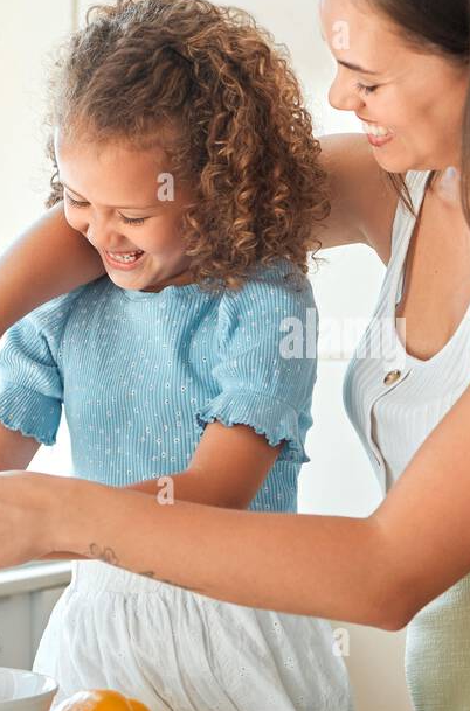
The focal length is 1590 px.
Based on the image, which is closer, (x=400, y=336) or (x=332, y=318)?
(x=400, y=336)

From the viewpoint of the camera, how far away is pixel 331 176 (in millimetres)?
1713

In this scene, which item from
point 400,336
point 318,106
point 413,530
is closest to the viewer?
point 413,530

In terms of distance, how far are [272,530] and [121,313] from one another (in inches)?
18.0

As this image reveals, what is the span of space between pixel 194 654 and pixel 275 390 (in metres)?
0.27

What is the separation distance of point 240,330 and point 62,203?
0.29m

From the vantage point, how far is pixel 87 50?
5.24ft

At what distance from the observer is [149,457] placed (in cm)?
161

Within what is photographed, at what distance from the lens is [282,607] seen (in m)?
1.27

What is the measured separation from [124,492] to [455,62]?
460 millimetres

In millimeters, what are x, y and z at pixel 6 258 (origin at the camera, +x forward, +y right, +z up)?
(1633, -230, 98)

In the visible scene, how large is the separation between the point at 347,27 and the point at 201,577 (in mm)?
493

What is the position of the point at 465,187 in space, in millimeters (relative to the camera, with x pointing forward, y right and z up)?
(1313, 191, 140)

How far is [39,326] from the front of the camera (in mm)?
1691

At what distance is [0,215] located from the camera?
3617 millimetres

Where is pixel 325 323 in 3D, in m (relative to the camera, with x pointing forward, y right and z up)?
(3.24, 0.18, 0.06)

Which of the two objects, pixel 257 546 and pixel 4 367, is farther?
pixel 4 367

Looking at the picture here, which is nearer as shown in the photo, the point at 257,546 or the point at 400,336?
the point at 257,546

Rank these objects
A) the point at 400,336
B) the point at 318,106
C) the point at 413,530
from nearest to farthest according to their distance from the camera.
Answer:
1. the point at 413,530
2. the point at 400,336
3. the point at 318,106

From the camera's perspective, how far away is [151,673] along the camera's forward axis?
1.55 m

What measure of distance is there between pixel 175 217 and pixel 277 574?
439mm

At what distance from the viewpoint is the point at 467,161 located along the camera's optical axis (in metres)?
1.32

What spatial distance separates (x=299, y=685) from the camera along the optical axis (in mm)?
1588
